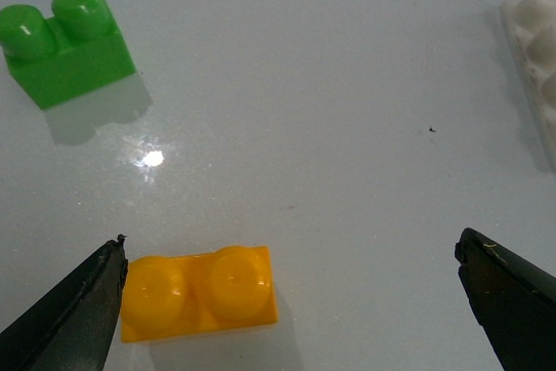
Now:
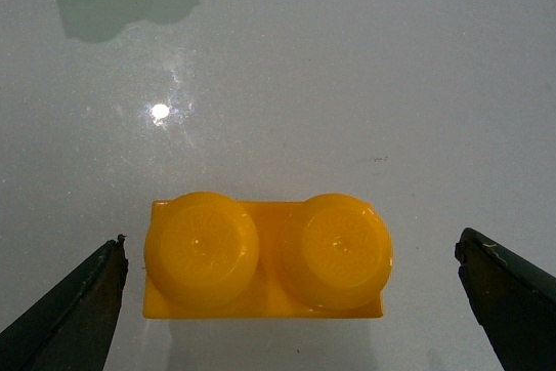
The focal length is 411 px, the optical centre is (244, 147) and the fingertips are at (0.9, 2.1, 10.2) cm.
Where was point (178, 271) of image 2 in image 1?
[135, 308]
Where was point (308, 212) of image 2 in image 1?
[214, 260]
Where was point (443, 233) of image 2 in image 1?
[340, 257]
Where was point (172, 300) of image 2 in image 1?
[136, 328]
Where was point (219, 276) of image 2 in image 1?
[158, 308]
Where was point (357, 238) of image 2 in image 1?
[243, 273]
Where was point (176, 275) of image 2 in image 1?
[134, 311]
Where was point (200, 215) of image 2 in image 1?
[145, 272]
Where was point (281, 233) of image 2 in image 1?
[201, 275]
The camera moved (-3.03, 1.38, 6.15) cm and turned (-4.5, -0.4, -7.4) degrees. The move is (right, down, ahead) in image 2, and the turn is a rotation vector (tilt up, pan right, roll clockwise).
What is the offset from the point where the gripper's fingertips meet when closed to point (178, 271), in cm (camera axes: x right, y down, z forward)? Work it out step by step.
In image 1: (135, 308)
Lens distortion: small
Corrected for the turn = (135, 308) rotated by (4.5, 0.4, 7.4) degrees = (124, 257)
Disparity in x = 124 − 178 = -54 px
Pixels from centre = 124 − 244 = -120 px
Depth = (focal length × move right − pixels from centre × move ahead) ÷ disparity = (411 × (-3.03) − (-120) × 6.15) ÷ (-54) = (-1245.33 − (-738)) ÷ (-54) = -507.33 ÷ (-54) = 9.4 cm
Right of the camera = (x − centre x) × depth ÷ focal length = (178 − 244) × 9.4 ÷ 411 = -1.5 cm
Down from the camera = (y − centre y) × depth ÷ focal length = (271 − 147) × 9.4 ÷ 411 = 2.8 cm
From the fingertips = (right, down, depth) − fingertips = (-1.5, 2.8, 9.4) − (0.9, 2.1, 10.2) = (-2.4, 0.7, -0.8) cm
Is that point where the fingertips would close? maybe
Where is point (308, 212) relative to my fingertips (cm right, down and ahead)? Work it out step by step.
In image 1: (214, 260)
Lens distortion: small
Corrected for the turn = (214, 260) rotated by (4.5, 0.4, 7.4) degrees = (205, 221)
Disparity in x = 205 − 308 = -103 px
Pixels from centre = 205 − 244 = -39 px
Depth = (focal length × move right − pixels from centre × move ahead) ÷ disparity = (411 × (-3.03) − (-39) × 6.15) ÷ (-103) = (-1245.33 − (-239.85)) ÷ (-103) = -1005.48 ÷ (-103) = 9.8 cm
Right of the camera = (x − centre x) × depth ÷ focal length = (308 − 244) × 9.8 ÷ 411 = 1.5 cm
Down from the camera = (y − centre y) × depth ÷ focal length = (212 − 147) × 9.8 ÷ 411 = 1.5 cm
From the fingertips = (right, down, depth) − fingertips = (1.5, 1.5, 9.8) − (0.9, 2.1, 10.2) = (0.6, -0.6, -0.4) cm
Is that point where the fingertips would close? yes
